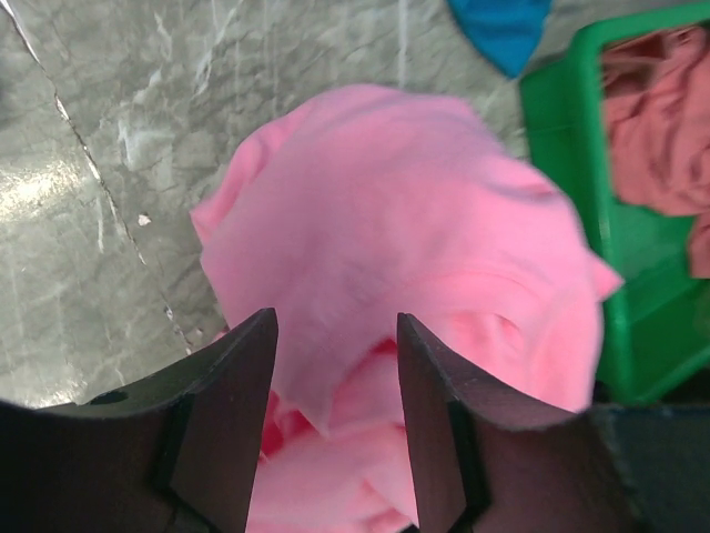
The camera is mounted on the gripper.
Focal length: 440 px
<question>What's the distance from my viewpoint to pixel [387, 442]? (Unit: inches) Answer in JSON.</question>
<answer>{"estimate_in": 6.7}</answer>
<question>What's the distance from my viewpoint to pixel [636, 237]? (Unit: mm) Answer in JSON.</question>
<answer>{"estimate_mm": 361}</answer>
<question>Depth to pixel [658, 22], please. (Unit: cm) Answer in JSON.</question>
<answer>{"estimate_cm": 24.3}</answer>
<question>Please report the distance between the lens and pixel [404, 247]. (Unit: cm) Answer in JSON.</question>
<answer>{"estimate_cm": 18.2}</answer>
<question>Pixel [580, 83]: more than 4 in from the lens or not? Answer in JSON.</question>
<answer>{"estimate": true}</answer>
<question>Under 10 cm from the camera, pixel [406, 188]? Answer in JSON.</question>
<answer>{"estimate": false}</answer>
